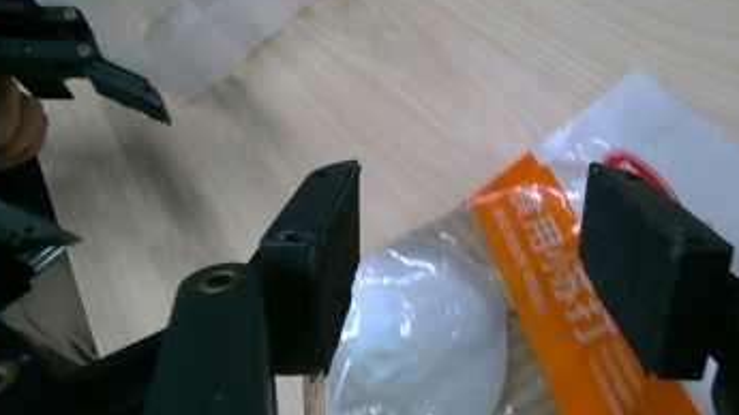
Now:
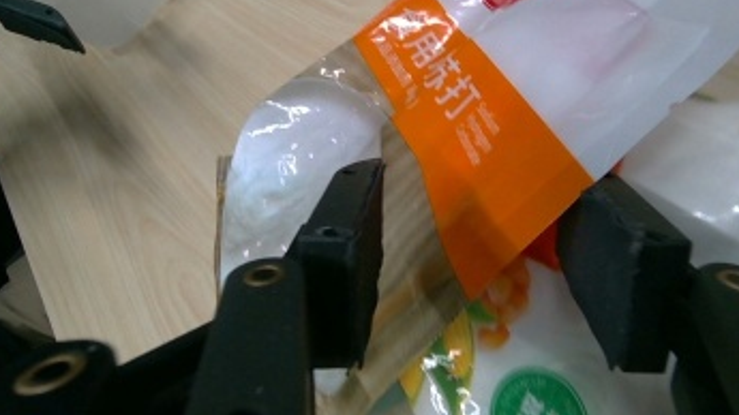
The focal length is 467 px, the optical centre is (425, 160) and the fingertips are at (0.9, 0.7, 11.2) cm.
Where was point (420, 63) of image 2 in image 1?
[538, 246]
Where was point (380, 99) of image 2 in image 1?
[495, 275]
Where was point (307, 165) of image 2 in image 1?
[420, 329]
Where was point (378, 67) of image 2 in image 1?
[495, 241]
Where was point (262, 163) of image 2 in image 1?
[375, 316]
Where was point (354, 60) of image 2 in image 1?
[472, 229]
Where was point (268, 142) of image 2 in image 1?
[382, 295]
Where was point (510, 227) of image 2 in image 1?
out of view
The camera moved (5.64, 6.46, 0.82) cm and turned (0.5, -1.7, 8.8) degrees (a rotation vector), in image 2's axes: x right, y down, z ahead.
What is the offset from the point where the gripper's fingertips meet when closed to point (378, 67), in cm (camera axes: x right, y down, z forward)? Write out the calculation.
Same point in image 1: (495, 241)
Lens distortion: small
Without the rotation = (495, 241) rotated by (-0.5, 1.7, -8.8) degrees = (521, 233)
Parallax in y = 233 - 67 = 166 px
Pixels from centre = 233 - 160 = 73 px
Depth = (focal length * move down - pixels from centre * move ahead) / parallax = (467 * 6.46 - 73 * 0.82) / 166 = (3016.82 - 59.86) / 166 = 2956.96 / 166 = 17.8 cm
Right of the camera = (x - centre x) * depth / focal length = (378 - 425) * 17.8 / 467 = -1.8 cm
Down from the camera = (y - centre y) * depth / focal length = (67 - 160) * 17.8 / 467 = -3.5 cm
From the fingertips = (right, down, depth) - fingertips = (-1.8, -3.5, 17.8) - (0.9, 0.7, 11.2) = (-2.7, -4.2, 6.6) cm
Between the fingers? no
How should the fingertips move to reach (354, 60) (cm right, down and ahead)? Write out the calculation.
Same point in image 1: (472, 229)
Lens distortion: small
Without the rotation = (472, 229) rotated by (-0.5, 1.7, -8.8) degrees = (496, 224)
Parallax in y = 224 - 60 = 164 px
Pixels from centre = 224 - 160 = 64 px
Depth = (focal length * move down - pixels from centre * move ahead) / parallax = (467 * 6.46 - 64 * 0.82) / 164 = (3016.82 - 52.48) / 164 = 2964.34 / 164 = 18.1 cm
Right of the camera = (x - centre x) * depth / focal length = (354 - 425) * 18.1 / 467 = -2.8 cm
Down from the camera = (y - centre y) * depth / focal length = (60 - 160) * 18.1 / 467 = -3.9 cm
From the fingertips = (right, down, depth) - fingertips = (-2.8, -3.9, 18.1) - (0.9, 0.7, 11.2) = (-3.7, -4.6, 6.9) cm
Between the fingers? no
